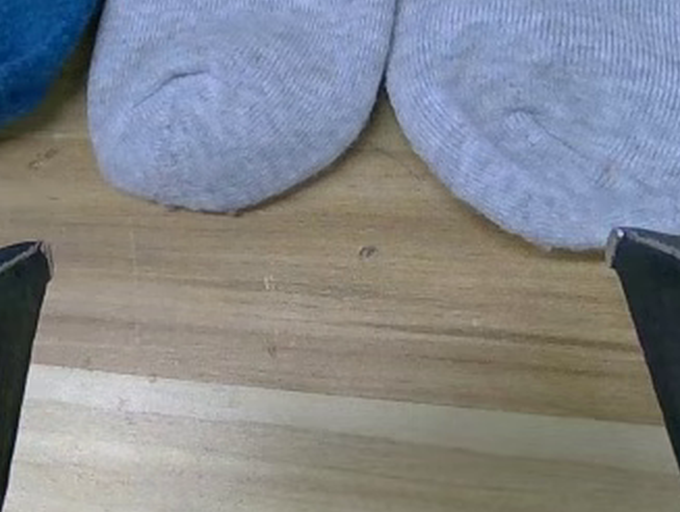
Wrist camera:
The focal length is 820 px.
Judging by eye, the spot at pixel [583, 63] is 18.8 centimeters from the camera.
Between the spot at pixel [40, 267] and the spot at pixel [412, 232], the object deeper in the scene is the spot at pixel [412, 232].
The image puts the spot at pixel [441, 371] at a depth of 18.8 centimeters.
From the viewpoint of this photo, the spot at pixel [194, 446] is 19.1 centimeters away.
In camera coordinates, the spot at pixel [460, 46] has a depth of 19.2 centimeters.
The spot at pixel [479, 267] and the spot at pixel [441, 371] sit about 2.5 centimeters from each other.
From the lens, the spot at pixel [479, 267] is about 19.0 centimeters away.
